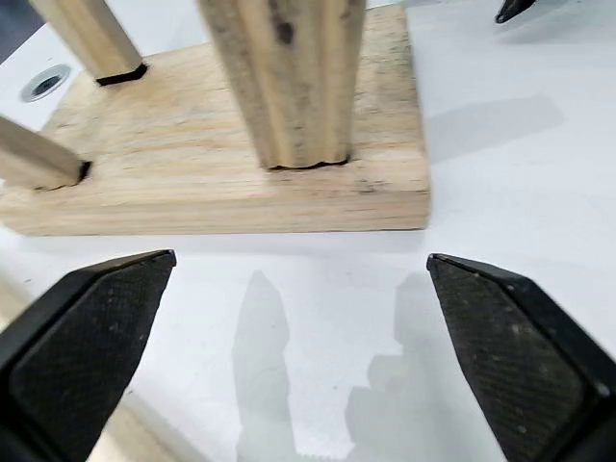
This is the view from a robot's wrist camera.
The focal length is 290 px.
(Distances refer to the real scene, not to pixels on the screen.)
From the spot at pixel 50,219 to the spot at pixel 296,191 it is 0.143 metres.
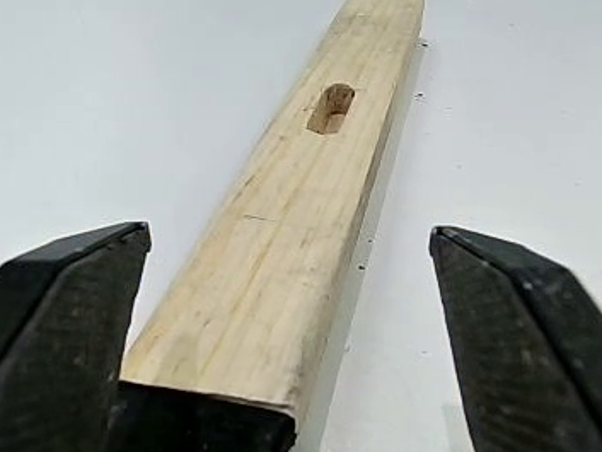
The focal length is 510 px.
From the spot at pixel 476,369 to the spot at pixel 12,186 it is 0.148 metres.
